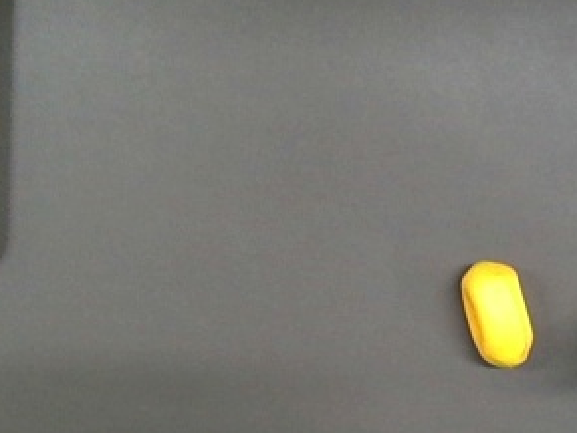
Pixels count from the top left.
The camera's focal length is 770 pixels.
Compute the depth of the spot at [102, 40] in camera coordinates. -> 591 millimetres
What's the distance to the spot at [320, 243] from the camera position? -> 584 millimetres
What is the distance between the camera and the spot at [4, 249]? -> 610 millimetres
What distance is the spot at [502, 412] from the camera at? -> 577 millimetres
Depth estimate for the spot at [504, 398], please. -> 576 millimetres
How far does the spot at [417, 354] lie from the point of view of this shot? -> 581 millimetres
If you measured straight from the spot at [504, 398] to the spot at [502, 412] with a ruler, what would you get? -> 12 millimetres
